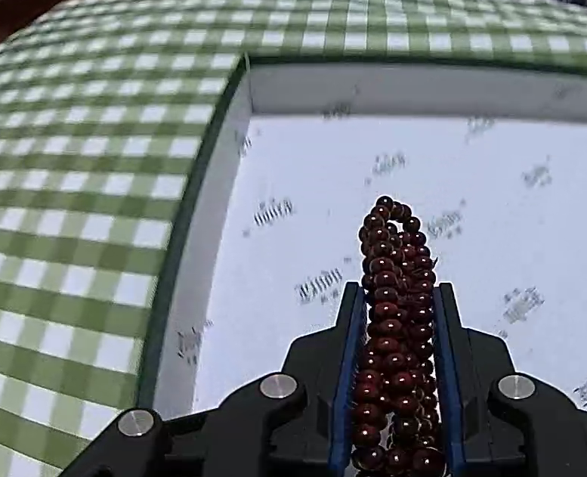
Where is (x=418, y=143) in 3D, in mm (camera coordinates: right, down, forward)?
(62, -48, 224)

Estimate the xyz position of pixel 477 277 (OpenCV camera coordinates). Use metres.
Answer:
(0.071, 0.016, 0.173)

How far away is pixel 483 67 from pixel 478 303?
127mm

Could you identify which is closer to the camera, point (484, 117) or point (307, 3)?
point (484, 117)

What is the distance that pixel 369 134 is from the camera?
230 millimetres

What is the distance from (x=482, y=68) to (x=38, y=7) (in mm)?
2067

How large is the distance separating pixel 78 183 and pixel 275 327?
137 millimetres

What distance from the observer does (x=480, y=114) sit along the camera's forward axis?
0.232m

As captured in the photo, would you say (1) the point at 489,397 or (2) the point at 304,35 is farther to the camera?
(2) the point at 304,35

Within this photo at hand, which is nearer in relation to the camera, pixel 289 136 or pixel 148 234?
pixel 148 234

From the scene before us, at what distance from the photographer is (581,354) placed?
0.145m

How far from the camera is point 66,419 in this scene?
0.499 feet

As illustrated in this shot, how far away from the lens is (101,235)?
206 mm

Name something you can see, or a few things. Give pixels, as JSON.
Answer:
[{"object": "dark bead strand", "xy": [395, 345]}]

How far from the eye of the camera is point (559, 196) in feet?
0.635

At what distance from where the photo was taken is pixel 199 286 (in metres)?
0.171

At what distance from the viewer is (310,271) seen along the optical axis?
7.19 inches

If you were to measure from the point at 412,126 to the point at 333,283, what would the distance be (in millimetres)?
103
